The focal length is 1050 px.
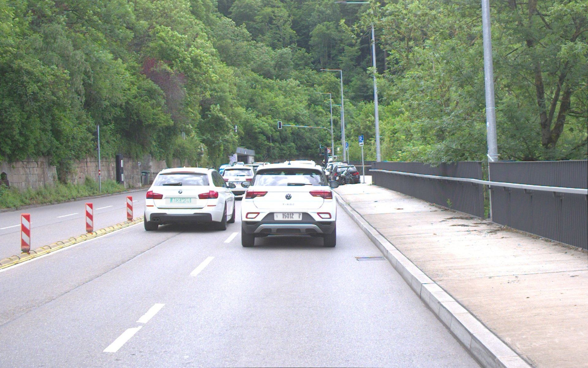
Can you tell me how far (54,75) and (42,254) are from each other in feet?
82.7

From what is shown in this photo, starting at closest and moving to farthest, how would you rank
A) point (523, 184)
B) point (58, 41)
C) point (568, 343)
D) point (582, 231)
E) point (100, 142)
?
point (568, 343), point (582, 231), point (523, 184), point (58, 41), point (100, 142)

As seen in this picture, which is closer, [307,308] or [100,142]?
[307,308]

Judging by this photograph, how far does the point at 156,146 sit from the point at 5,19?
3483 centimetres

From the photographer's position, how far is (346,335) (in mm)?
9887

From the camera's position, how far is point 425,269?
14.4 m

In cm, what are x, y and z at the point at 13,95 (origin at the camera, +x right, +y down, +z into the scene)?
(-1088, -328, 4092)

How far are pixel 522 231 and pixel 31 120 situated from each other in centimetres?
2577

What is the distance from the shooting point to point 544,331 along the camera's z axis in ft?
29.0

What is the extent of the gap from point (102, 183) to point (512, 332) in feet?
162

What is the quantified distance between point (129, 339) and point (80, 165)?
1735 inches

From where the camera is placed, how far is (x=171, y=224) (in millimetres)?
23886

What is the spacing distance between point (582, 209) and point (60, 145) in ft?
113

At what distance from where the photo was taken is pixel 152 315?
10.9 meters

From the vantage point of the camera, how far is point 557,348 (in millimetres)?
8093

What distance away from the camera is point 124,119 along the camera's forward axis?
2597 inches

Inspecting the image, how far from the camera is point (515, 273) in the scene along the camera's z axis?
1324cm

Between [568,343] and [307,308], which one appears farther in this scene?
[307,308]

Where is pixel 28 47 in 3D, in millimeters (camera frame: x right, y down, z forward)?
(-11063, -5512, 43997)

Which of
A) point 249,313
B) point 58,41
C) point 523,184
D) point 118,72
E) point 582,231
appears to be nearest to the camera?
point 249,313

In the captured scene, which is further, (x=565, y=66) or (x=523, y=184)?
(x=565, y=66)

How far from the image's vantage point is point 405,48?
3791 centimetres

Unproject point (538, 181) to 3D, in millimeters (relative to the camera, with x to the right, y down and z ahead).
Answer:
(4410, 15, 18752)
